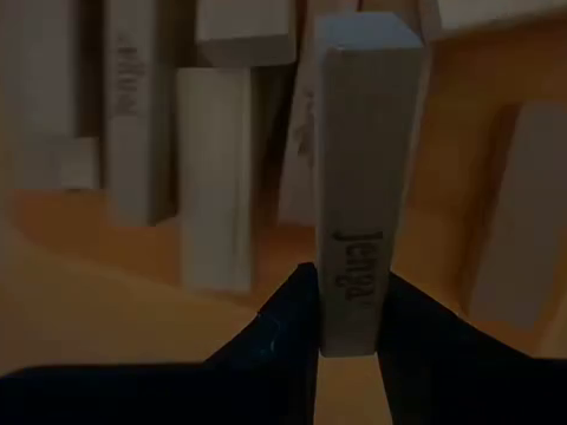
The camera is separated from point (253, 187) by 0.122 m.
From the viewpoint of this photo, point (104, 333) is 0.186 m away.
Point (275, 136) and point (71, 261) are 0.119 m apart.
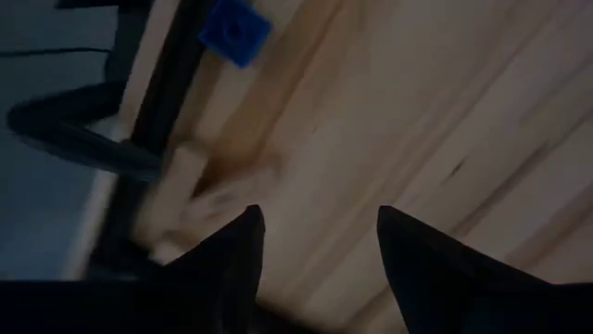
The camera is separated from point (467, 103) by 0.206 m.
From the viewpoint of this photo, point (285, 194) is 0.244 m away.
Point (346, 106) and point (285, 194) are 0.085 m apart.
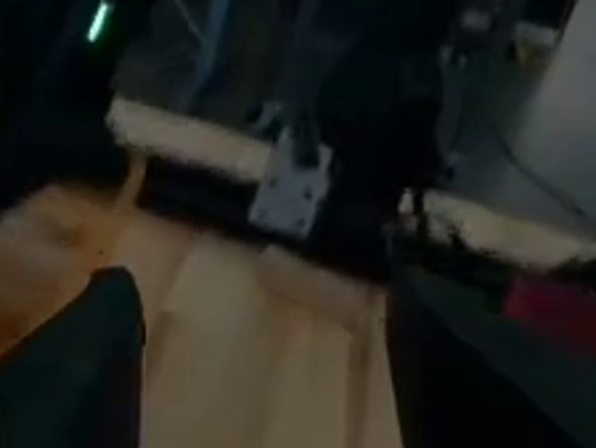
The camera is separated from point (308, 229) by 0.687 m.
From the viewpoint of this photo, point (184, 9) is 3.414 m away.
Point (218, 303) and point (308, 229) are 0.112 m apart.
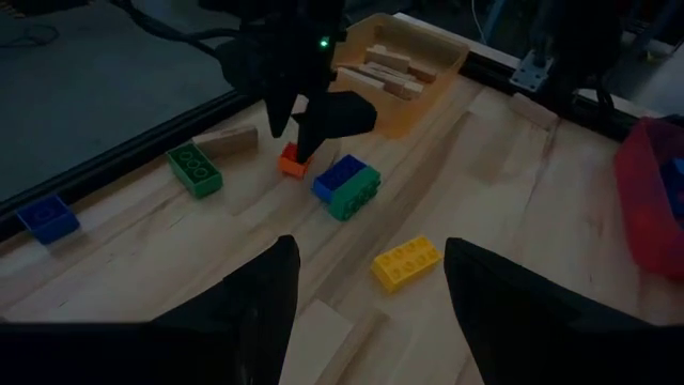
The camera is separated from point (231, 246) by 0.335 m.
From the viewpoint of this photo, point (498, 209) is 0.425 m away.
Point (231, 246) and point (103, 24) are 2.707 m apart.
